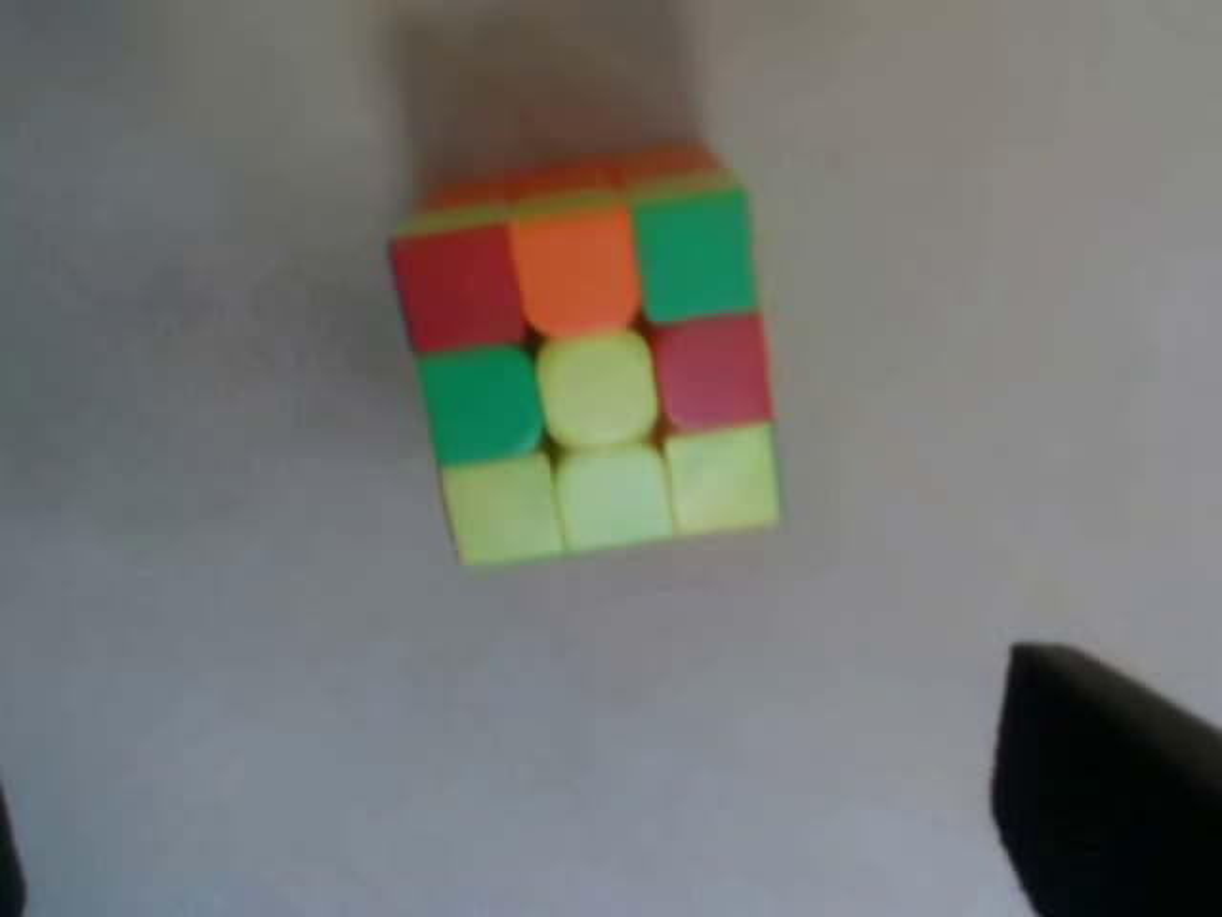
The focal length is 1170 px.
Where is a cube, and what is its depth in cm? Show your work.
Location: (589, 373)
Endpoints: (421, 379), (760, 330)
Apparent size = √((760 − 421)² + (379 − 330)²) = 343 px
Actual size ≈ 5.4 cm
Distance from the camera = focal length × actual size / apparent size = 1170 × 5.4 / 343 = 18.4 cm
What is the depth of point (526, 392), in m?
0.188
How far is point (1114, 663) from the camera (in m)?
0.280
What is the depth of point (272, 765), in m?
0.274
